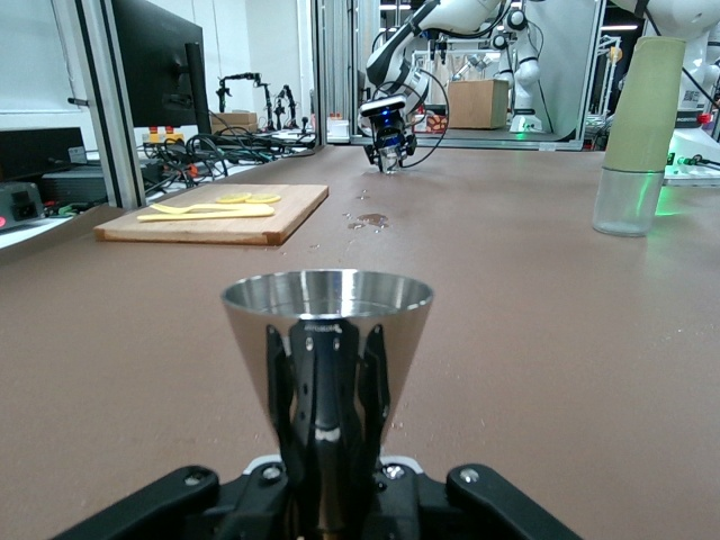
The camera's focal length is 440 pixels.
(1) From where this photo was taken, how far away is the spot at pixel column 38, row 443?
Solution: It's roughly 8.6 inches from the lens.
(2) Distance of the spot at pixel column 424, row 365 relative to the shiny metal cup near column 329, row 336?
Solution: 8.4 inches or so.
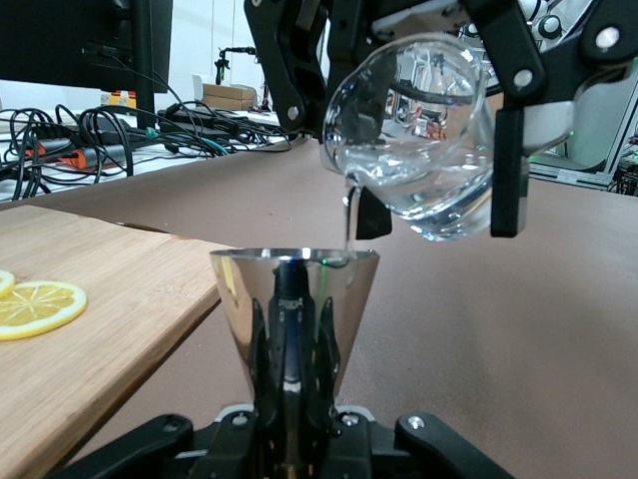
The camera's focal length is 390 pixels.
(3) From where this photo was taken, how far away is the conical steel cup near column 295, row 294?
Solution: It's roughly 4.0 inches from the lens.
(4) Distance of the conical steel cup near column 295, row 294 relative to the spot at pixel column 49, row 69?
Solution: 34.2 inches or so.
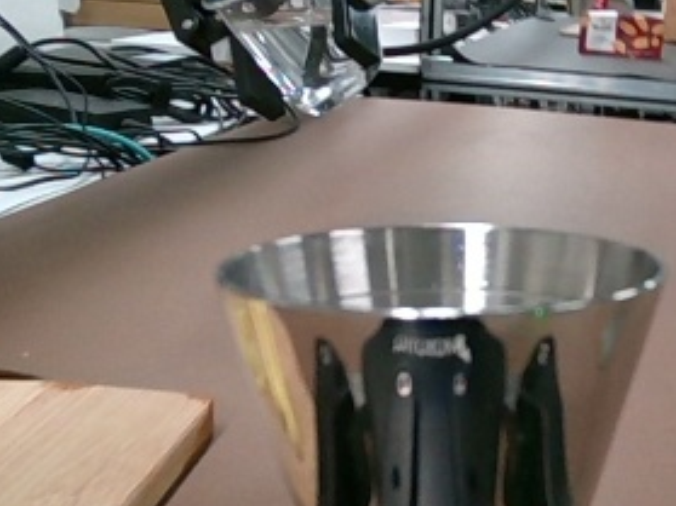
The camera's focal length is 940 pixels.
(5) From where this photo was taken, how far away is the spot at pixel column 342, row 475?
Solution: It's roughly 4.0 inches from the lens.
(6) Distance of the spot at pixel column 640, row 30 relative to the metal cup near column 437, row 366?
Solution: 96.7 inches or so.
